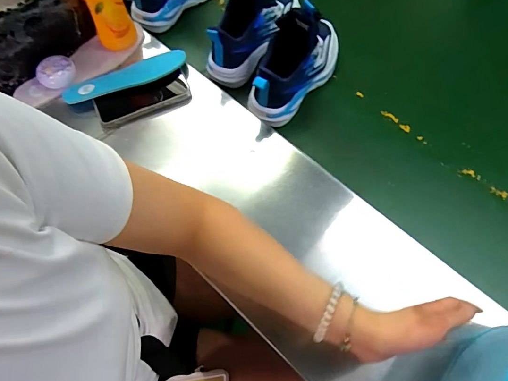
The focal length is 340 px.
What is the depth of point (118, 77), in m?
0.548
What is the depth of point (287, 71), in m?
0.498
